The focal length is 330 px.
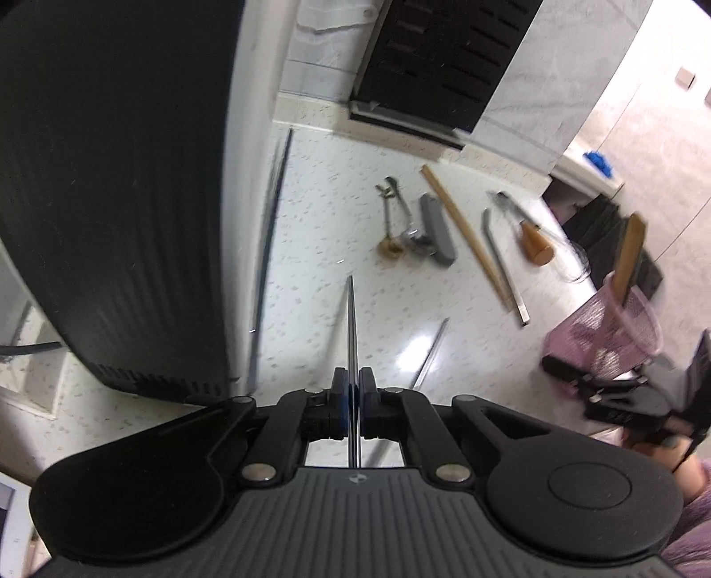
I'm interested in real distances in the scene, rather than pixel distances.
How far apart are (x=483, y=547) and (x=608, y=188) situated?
1.481 m

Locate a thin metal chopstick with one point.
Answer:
[350,329]

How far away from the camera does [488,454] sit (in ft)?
0.230

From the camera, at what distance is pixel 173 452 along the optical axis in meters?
0.063

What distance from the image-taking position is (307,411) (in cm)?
9.2

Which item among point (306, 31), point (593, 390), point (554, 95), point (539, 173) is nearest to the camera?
point (593, 390)

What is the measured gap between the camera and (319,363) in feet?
0.686

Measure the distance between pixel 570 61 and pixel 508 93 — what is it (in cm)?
12.1

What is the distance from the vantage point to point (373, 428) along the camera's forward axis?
95 mm

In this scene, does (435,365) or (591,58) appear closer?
(435,365)

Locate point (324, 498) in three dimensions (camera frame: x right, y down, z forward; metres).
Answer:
(-0.006, 0.039, 0.056)

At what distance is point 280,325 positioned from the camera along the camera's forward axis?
0.710 ft

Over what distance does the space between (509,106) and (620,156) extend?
3.731ft

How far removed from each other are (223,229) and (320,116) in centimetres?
39.1

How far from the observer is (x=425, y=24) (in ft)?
0.852

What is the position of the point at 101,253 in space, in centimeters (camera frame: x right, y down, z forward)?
(-6.2, -1.0, 6.3)

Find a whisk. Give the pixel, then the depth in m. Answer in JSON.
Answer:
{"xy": [536, 237], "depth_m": 0.354}

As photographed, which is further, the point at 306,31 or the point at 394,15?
the point at 306,31

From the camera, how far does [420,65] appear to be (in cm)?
30.2
